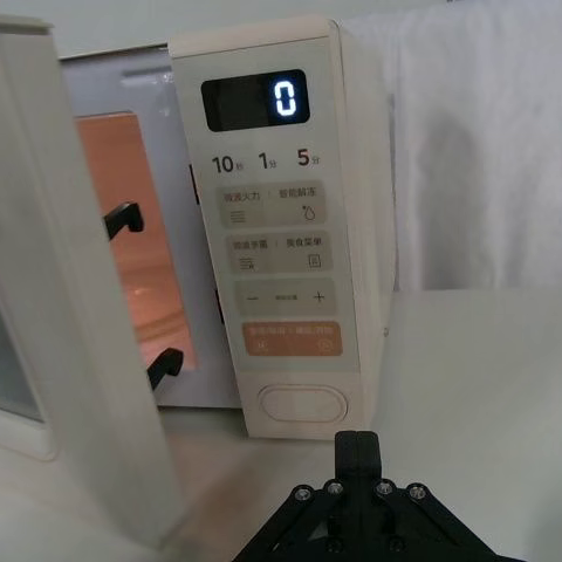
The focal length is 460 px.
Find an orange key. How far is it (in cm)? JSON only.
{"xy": [293, 340], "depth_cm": 27.0}
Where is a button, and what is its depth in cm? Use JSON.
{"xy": [302, 403], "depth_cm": 28.8}
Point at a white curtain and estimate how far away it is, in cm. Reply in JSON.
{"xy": [545, 139], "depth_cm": 52.4}
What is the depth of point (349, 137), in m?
0.231
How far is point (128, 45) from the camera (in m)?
0.660
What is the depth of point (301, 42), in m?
0.208
